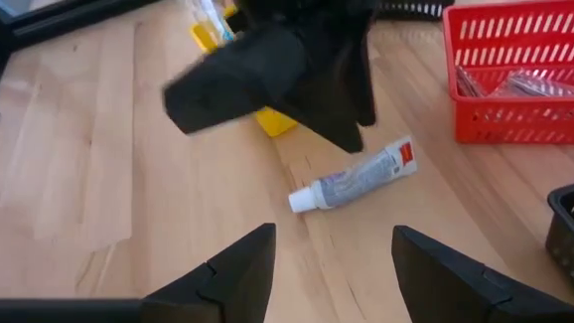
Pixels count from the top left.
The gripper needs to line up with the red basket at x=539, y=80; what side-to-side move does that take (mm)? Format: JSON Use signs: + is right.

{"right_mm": 183}

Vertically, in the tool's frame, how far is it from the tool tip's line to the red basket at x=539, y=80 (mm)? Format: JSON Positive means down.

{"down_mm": -41}

